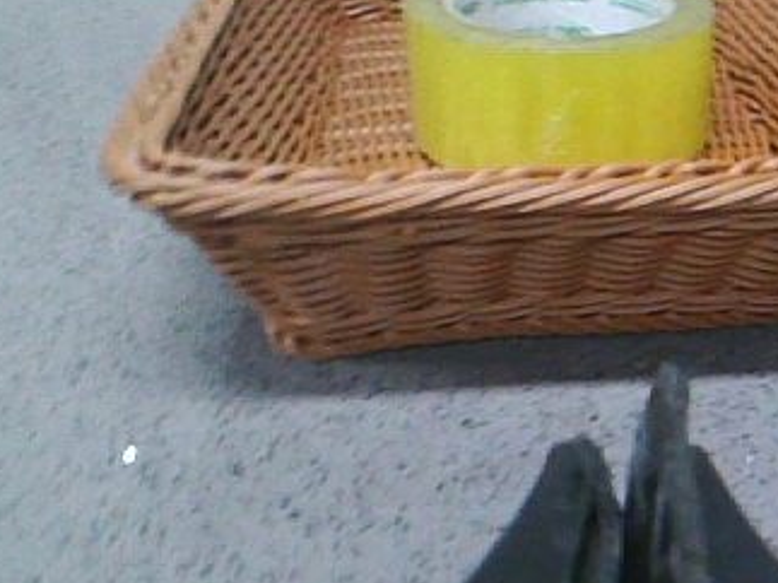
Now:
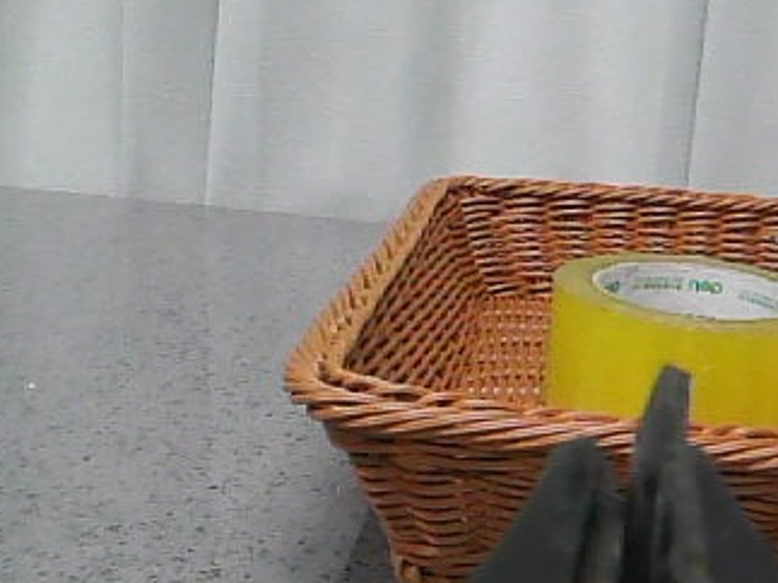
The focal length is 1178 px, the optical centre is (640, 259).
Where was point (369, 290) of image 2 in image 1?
[194, 44]
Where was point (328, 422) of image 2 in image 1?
[157, 210]
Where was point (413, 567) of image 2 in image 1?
[288, 337]
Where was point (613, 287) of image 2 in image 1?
[469, 9]
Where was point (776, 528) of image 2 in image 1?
[653, 260]
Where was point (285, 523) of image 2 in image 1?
[151, 303]
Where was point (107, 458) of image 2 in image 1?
out of view
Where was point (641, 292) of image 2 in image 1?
[503, 9]
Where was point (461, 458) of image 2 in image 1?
[309, 233]
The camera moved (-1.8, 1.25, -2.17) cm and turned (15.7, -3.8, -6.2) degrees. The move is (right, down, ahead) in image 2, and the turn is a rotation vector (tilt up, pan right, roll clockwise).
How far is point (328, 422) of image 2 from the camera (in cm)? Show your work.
Same point in image 1: (157, 210)
Lens distortion: small
With the camera's turn undone = (157, 210) rotated by (-15.7, 3.8, 6.2) degrees = (228, 486)
Parallax in x = 228 - 328 = -100 px
Pixels from centre = 228 - 640 = -412 px
Depth = (focal length * move right - pixels from centre * move ahead) / parallax = (1178 * (-1.8) - (-412) * (-2.17)) / (-100) = (-2120.4 - 894.04) / (-100) = -3014.44 / (-100) = 30.1 cm
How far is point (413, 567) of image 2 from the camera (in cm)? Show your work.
Same point in image 1: (288, 337)
Lens distortion: small
With the camera's turn undone = (288, 337) rotated by (-15.7, 3.8, 6.2) degrees = (331, 634)
Parallax in x = 331 - 413 = -82 px
Pixels from centre = 331 - 640 = -309 px
Depth = (focal length * move right - pixels from centre * move ahead) / parallax = (1178 * (-1.8) - (-309) * (-2.17)) / (-82) = (-2120.4 - 670.53) / (-82) = -2790.93 / (-82) = 34.0 cm
